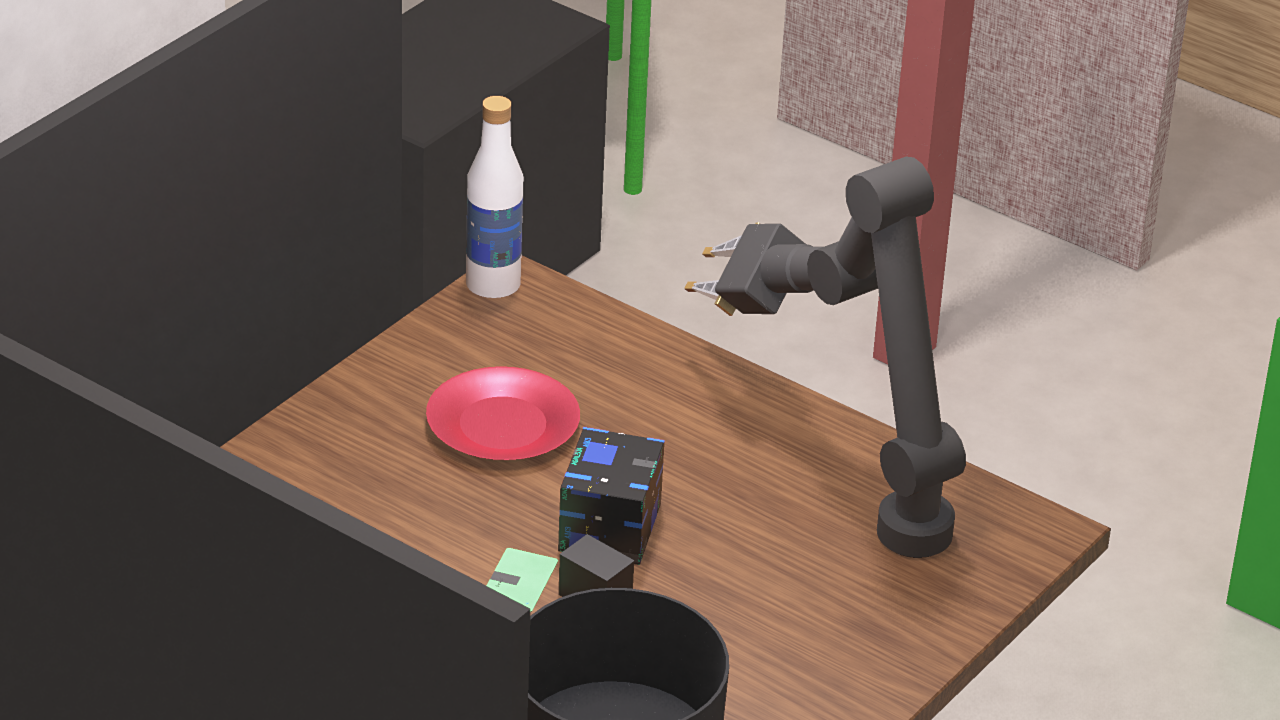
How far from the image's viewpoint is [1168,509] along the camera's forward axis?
487.1cm

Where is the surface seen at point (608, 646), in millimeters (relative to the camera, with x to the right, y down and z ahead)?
(-30, 270, 3416)

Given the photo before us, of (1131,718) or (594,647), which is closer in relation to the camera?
(594,647)

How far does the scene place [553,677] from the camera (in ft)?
11.190

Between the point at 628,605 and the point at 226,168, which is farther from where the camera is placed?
the point at 226,168

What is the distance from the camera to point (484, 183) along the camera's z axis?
12.672ft

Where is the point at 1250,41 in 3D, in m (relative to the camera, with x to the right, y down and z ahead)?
(0.950, -0.496, 5.638)

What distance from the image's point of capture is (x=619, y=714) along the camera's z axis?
340.4 cm

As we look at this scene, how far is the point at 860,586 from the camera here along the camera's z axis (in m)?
3.576

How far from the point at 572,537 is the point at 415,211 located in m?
1.359

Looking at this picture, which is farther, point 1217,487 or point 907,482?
point 1217,487

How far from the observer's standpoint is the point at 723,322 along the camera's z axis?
5175 mm

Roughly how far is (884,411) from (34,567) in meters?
2.173

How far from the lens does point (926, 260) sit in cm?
499.9

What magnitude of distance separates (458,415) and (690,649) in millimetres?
496

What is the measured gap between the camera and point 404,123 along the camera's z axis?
484.1 centimetres

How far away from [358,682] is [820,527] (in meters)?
0.925
